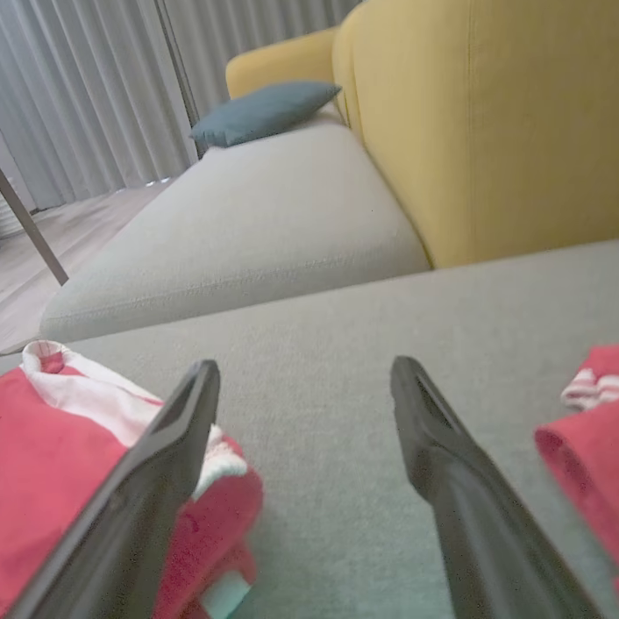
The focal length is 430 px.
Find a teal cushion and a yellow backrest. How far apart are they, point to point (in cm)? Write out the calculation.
Teal cushion: at (260, 113), depth ≈ 148.8 cm
Yellow backrest: at (553, 109), depth ≈ 37.6 cm
Gap across the image ≈ 67.8 cm
Depth gap = 148.8 - 37.6 = 111.2 cm
Distance = √(gap across the image² + depth gap²) = √(67.8² + 111.2²) = 130.2 cm
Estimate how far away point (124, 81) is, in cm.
326.4
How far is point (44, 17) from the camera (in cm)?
305.7
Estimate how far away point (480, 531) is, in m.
0.06
